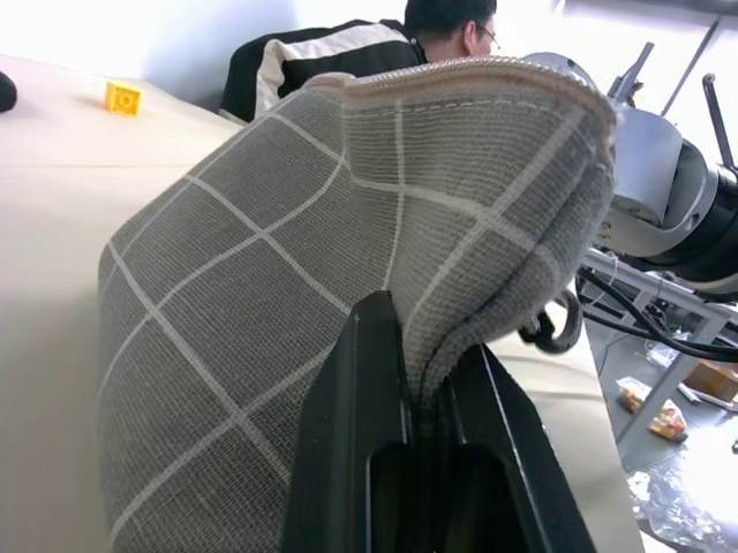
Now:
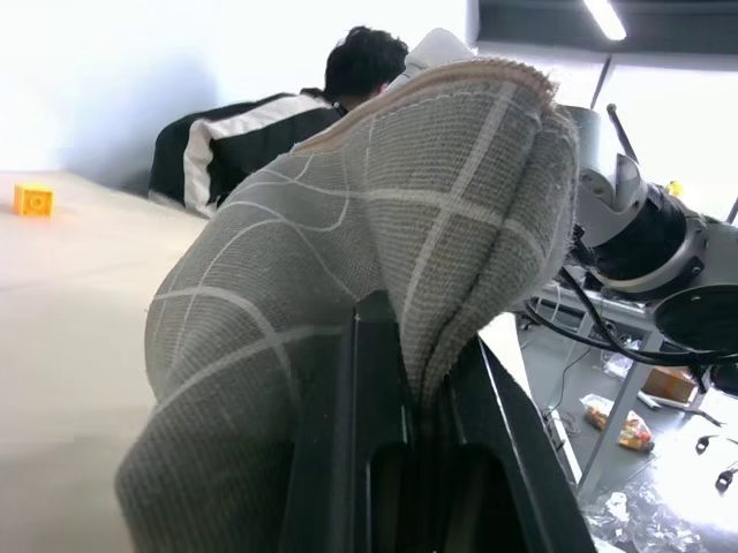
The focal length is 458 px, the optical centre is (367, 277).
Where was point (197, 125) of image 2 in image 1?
[272, 44]
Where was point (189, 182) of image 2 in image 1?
[261, 102]
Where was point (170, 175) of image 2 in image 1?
[241, 95]
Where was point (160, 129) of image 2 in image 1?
[237, 47]
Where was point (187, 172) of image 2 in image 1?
[259, 92]
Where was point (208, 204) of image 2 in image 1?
hidden
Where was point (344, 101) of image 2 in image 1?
[422, 38]
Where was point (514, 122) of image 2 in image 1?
moved
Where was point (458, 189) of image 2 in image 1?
moved
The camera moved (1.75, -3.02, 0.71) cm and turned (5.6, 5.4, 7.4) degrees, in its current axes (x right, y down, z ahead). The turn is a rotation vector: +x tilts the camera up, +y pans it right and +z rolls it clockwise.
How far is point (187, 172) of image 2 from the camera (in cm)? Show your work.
In image 1: (259, 92)
Lens distortion: small
Without the rotation = (259, 92) rotated by (-5.6, -5.4, -7.4) degrees = (196, 156)
Shift in y = 156 - 172 = -16 px
Pixels from centre = 156 - 277 = -121 px
Depth = (focal length * move down - pixels from centre * move ahead) / shift = (458 * (-3.02) - (-121) * 0.71) / (-16) = (-1383.16 - (-85.91)) / (-16) = -1297.25 / (-16) = 81.1 cm
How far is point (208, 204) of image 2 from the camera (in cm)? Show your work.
In image 1: hidden, so can't triangulate
Depth by eye ≈ 80.7 cm
